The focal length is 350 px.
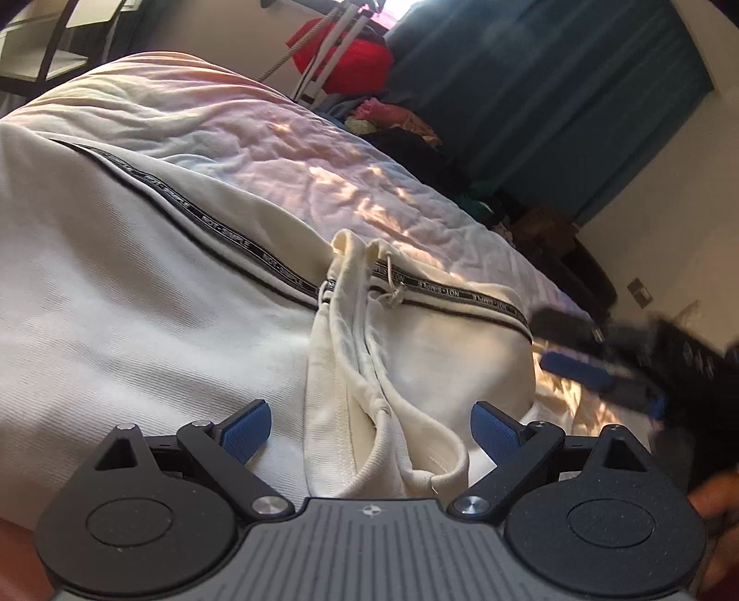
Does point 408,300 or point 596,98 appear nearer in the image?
point 408,300

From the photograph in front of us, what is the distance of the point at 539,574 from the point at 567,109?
193.0 centimetres

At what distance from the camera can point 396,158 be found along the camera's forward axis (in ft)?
3.448

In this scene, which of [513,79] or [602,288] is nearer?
[513,79]

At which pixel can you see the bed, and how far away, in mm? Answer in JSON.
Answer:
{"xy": [259, 153], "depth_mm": 381}

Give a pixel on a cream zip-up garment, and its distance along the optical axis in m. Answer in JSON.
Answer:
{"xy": [139, 296], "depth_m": 0.156}

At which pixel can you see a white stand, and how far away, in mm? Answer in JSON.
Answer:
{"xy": [334, 56], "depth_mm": 940}

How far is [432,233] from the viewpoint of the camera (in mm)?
542

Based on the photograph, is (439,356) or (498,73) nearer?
(439,356)

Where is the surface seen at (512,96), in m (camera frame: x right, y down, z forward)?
(0.672, -1.068, 1.293)

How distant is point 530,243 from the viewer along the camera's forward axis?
1449 millimetres

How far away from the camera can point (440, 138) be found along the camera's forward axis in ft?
4.819

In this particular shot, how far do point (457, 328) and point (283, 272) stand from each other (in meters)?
0.150

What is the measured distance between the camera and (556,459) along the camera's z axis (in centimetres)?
8.1

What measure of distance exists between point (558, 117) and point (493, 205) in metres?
0.707

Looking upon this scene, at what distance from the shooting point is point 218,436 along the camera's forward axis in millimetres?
98

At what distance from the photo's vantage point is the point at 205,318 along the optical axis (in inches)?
7.18

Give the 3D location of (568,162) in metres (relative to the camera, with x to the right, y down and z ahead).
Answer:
(1.075, -0.865, 1.524)

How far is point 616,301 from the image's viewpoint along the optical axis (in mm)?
1469

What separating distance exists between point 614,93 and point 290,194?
6.296ft
